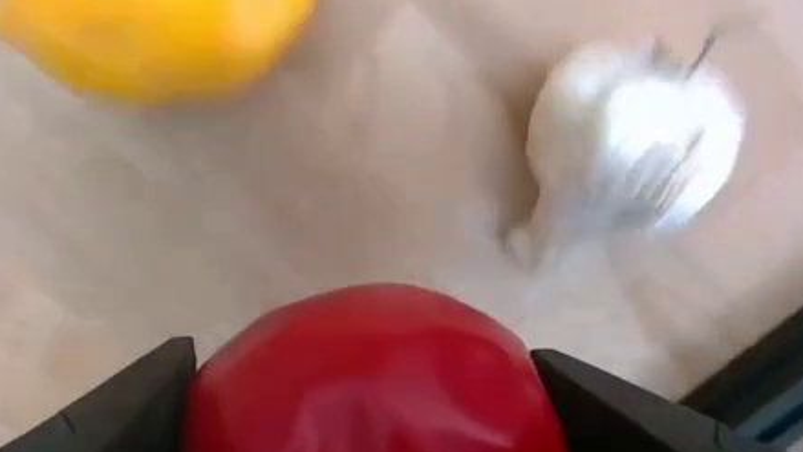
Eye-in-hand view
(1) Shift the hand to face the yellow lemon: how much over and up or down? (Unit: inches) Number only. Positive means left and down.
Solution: (1.6, -2.4)
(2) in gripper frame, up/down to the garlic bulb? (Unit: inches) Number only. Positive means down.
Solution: -1.7
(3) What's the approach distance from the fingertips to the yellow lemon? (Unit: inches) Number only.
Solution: 0.7
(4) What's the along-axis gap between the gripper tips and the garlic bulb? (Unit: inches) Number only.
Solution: 1.1
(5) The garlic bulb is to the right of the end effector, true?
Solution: yep
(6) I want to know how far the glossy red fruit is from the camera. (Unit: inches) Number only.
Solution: 3.1
